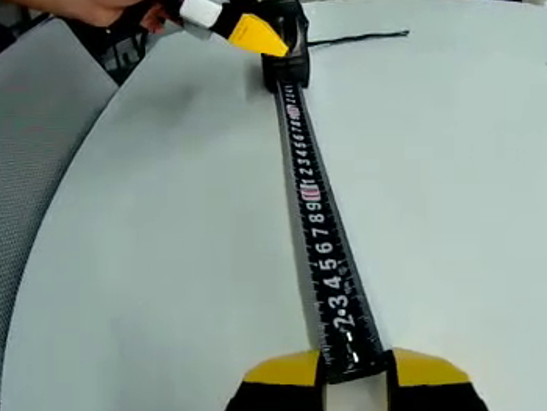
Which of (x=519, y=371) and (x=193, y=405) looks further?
(x=193, y=405)

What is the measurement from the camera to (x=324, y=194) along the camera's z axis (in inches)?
7.35

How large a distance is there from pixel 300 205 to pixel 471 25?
19.26 inches

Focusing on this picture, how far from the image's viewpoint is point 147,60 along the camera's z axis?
52.4cm

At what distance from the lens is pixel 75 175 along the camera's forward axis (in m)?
0.29

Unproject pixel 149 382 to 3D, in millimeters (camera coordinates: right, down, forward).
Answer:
(-66, 84, 139)

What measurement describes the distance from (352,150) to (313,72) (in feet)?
0.50

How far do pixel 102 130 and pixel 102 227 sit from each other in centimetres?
17.4

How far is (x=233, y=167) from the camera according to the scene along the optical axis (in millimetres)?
239

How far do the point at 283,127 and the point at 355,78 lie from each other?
0.11m

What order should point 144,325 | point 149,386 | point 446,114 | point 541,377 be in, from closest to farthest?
point 541,377 < point 149,386 < point 144,325 < point 446,114

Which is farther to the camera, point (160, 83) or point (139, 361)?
point (160, 83)

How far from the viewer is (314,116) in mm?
268

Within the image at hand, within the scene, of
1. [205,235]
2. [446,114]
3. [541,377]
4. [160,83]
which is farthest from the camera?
[160,83]

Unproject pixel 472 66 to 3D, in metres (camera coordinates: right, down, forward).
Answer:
(0.218, -0.162, 0.302)

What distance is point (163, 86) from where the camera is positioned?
0.40 metres

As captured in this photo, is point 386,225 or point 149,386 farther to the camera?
point 386,225

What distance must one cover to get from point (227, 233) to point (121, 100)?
316 mm

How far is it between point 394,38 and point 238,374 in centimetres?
43.3

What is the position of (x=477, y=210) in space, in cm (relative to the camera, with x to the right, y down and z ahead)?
(11.7, 0.3, 16.6)

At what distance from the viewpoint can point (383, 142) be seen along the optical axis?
22.6 cm

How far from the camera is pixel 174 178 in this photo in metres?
0.25

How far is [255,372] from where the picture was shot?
0.09 metres
